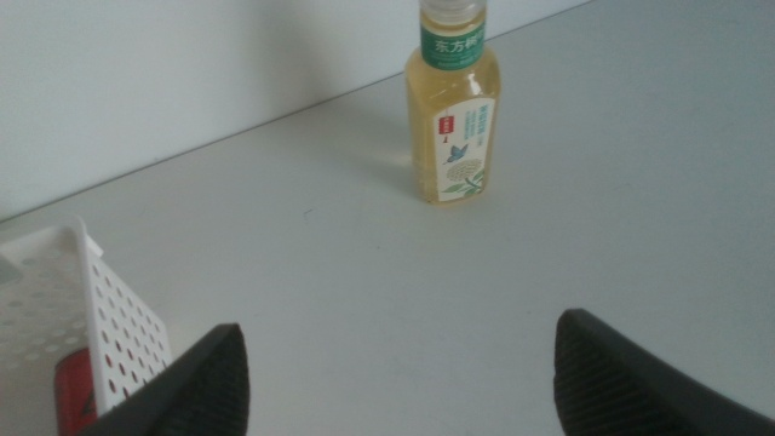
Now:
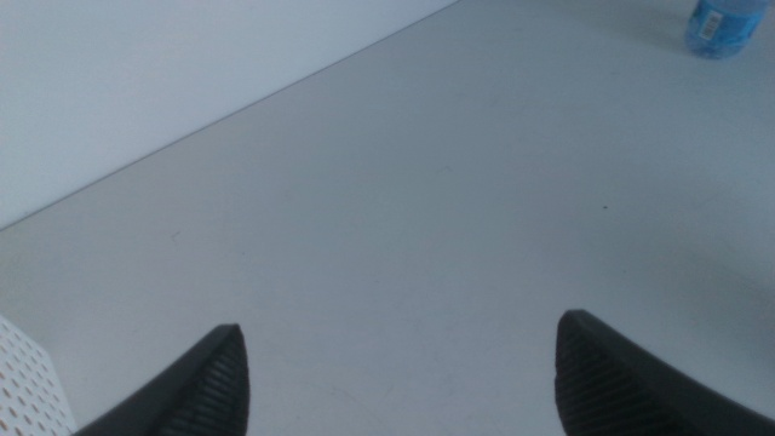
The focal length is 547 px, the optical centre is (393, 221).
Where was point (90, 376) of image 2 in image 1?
hidden
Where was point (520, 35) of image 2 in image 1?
[735, 22]
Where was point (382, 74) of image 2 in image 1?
[558, 49]
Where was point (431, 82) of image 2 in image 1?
[618, 67]
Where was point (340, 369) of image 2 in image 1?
[484, 403]
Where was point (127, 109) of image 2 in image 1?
[279, 60]
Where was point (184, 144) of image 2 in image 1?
[327, 103]
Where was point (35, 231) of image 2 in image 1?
[166, 177]
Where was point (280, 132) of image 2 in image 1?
hidden
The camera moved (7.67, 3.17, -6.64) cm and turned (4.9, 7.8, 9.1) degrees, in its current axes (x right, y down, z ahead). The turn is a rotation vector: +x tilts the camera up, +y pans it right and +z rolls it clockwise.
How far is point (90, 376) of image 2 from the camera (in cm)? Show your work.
Same point in image 1: hidden, so can't triangulate
Estimated depth ≈ 46.7 cm
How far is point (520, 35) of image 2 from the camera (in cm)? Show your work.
Same point in image 1: (735, 22)
Lens distortion: small
With the camera's turn undone = (735, 22) rotated by (-4.9, -7.8, -9.1) degrees = (603, 44)
Shift in x = 603 - 520 = 83 px
Pixels from centre = 603 - 393 = 210 px
Depth = (focal length × move right - pixels from centre × move ahead) / shift = (547 × 7.67 - 210 × (-6.64)) / 83 = (4195.49 - (-1394.4)) / 83 = 5589.89 / 83 = 67.3 cm
